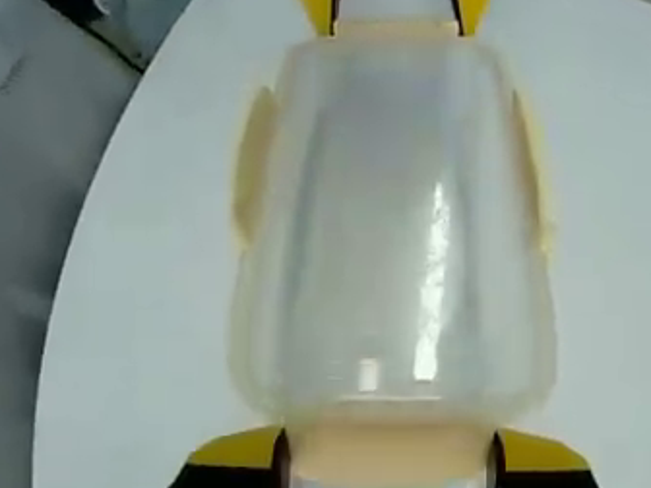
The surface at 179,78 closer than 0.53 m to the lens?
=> Yes
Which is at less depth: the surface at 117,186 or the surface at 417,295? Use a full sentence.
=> Comparing the surface at 117,186 with the surface at 417,295, the nearer to the camera is the surface at 417,295.
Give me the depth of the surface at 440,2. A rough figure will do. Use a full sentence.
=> The surface at 440,2 has a depth from the camera of 0.34 m.
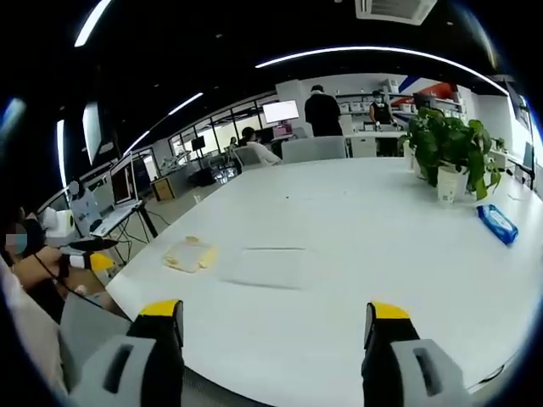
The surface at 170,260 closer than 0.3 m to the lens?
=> No
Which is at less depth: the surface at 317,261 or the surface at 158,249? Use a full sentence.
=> Comparing the surface at 317,261 with the surface at 158,249, the nearer to the camera is the surface at 317,261.
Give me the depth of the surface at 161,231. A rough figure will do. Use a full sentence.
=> The surface at 161,231 has a depth from the camera of 2.68 m.
